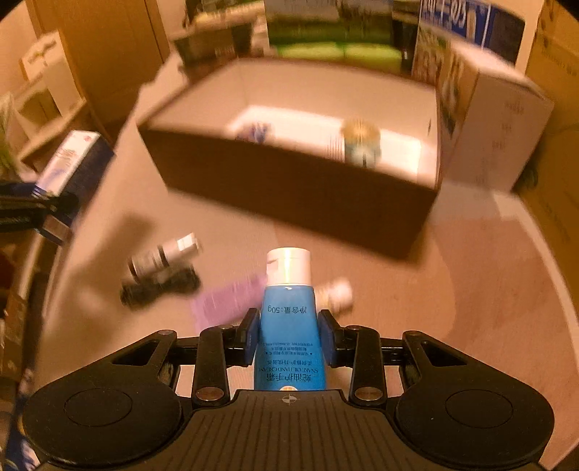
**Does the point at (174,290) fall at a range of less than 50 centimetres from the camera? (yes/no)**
Yes.

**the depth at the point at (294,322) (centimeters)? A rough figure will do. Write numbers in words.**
Twelve centimetres.

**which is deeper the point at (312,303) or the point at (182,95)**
The point at (182,95).

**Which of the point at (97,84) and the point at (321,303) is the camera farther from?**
The point at (97,84).

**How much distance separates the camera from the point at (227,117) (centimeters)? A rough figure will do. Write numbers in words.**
Forty-four centimetres.

